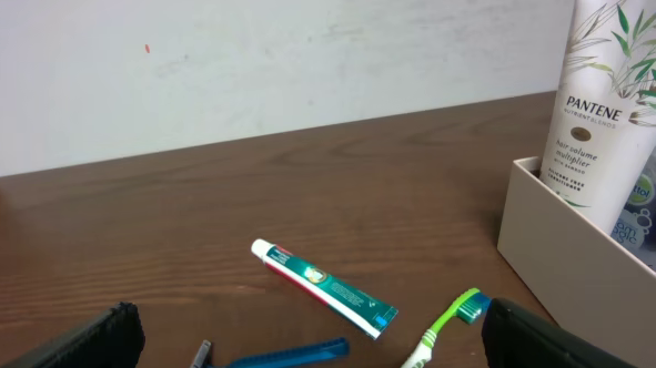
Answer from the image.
### Pretend the robot grabs the toothpaste tube at (369, 313) and brings it to the white Pantene tube at (603, 128). Does the gripper carry it left or right in the frame?
right

### Down or up in the picture: which way must the toothpaste tube at (369, 313) go to end up at the white Pantene tube at (603, 128)?
up

